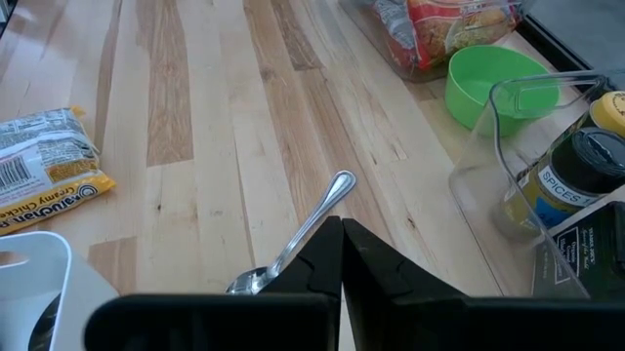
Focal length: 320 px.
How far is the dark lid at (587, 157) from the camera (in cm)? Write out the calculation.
True size ~ 4.4 cm
Edge pixels: (587, 128), (587, 191)
Apparent size = 191 - 128 = 63 px
Distance from the camera = focal length * true size / apparent size = 320 * 4.4 / 63 = 22.3 cm
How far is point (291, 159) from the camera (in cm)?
32.9
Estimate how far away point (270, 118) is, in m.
0.36
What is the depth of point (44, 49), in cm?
41.0
